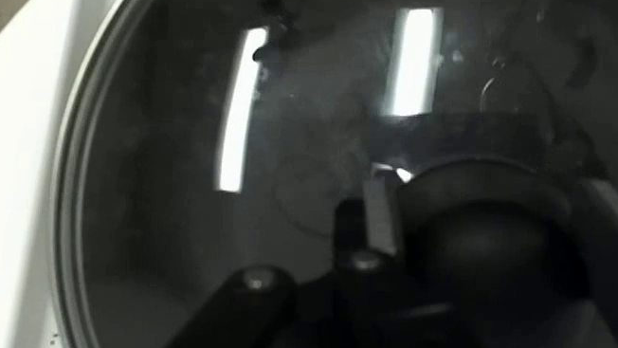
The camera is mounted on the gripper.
is the knob near <492, 250> further away than 400 millimetres from cam
Return a boolean.
False
Nearer to camera: point <529, 195>, or point <79, 290>?
point <529, 195>
Now find how far the knob near <492, 250> is from point <474, 33>. Measure in millimetres. No need to be exact. Number only.
88
Which is the far one, point <474, 33> or point <371, 207>?
point <474, 33>
Depth estimate for point <245, 108>, please. Measure in millimetres. No need to be exact. Number only.
238
What depth does the camera see point <345, 63> at, in millimetres? No need to be exact. Number only.
231
Has point <107, 327> got more than 500 millimetres of space between it and the camera? Return a boolean.
False
